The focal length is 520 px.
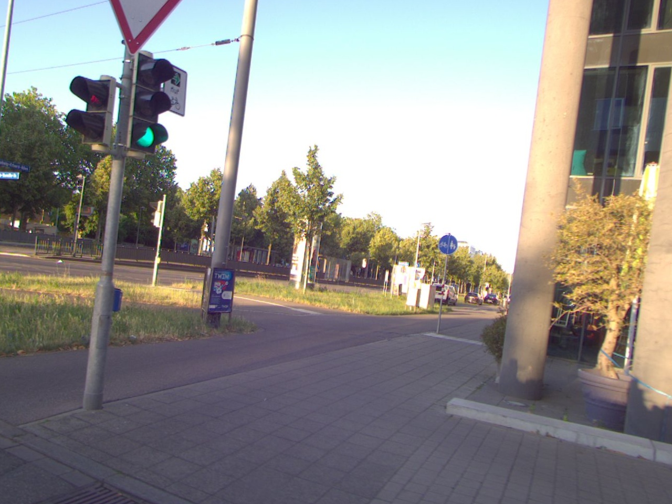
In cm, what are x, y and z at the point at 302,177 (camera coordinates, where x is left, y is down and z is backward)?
(165, -336, -2455)

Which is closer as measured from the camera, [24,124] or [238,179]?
[238,179]

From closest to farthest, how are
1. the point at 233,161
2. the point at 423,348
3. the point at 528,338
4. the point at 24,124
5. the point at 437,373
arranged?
the point at 528,338, the point at 437,373, the point at 233,161, the point at 423,348, the point at 24,124

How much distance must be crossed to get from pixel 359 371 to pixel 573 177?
421cm

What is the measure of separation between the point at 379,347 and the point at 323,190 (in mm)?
14478

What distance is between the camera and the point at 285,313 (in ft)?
51.4

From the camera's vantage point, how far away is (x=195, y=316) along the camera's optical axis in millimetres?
11292

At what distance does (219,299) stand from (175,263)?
89.7 feet

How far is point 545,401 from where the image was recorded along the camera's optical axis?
7.92 m

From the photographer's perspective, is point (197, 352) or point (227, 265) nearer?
point (197, 352)

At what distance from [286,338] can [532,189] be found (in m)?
5.54

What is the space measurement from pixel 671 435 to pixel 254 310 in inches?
442

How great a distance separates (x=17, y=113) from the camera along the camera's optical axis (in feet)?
183

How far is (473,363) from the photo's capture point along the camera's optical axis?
10711mm

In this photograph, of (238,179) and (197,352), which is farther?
(238,179)

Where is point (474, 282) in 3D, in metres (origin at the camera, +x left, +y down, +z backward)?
(-20.90, 4.45, -79.89)

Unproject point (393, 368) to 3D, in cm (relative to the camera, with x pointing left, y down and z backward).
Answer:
(-96, 189, -874)

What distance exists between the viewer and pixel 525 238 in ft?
25.8

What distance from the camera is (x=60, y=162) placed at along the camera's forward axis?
182 feet

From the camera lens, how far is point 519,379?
762 cm

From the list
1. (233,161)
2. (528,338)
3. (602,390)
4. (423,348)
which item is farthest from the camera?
(423,348)

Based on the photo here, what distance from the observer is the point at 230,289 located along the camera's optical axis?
10.6 metres

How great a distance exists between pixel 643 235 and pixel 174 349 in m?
6.53
